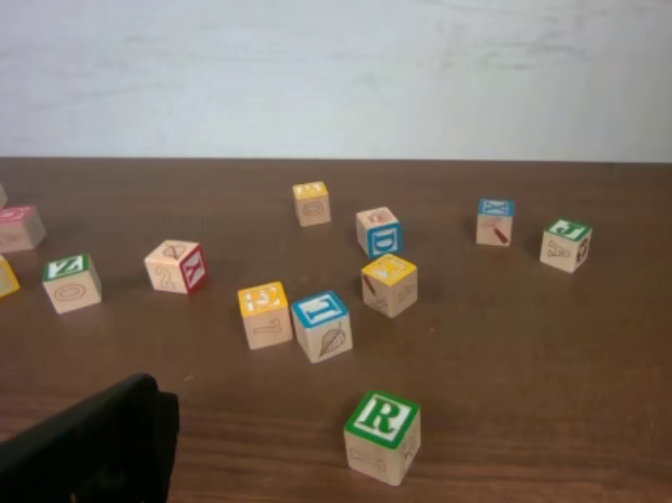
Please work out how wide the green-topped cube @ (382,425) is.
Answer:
3.8 cm
